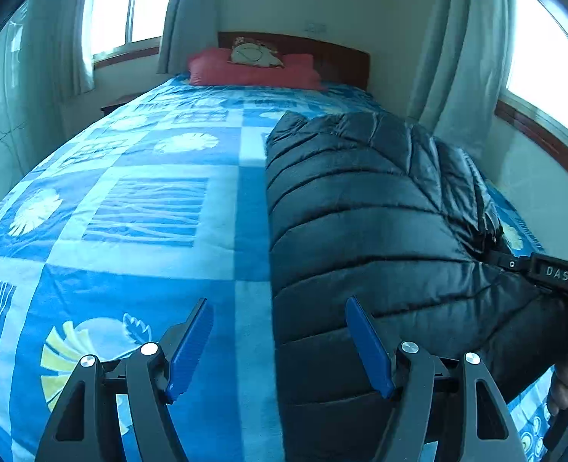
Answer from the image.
Is the separation between point (284, 49) and the camera under 200cm?
=> Yes
Need the closer of point (354, 47) and point (250, 214) to the camera.
=> Point (250, 214)
Looking at this photo, what's the depth of point (348, 195)?
=> 17.3cm
is point (338, 382) closer than 18cm to the camera
=> Yes
Point (333, 249) and point (345, 47): which is further from the camera?
=> Point (345, 47)
dist point (284, 49) to point (348, 195)?
=> 173.6cm
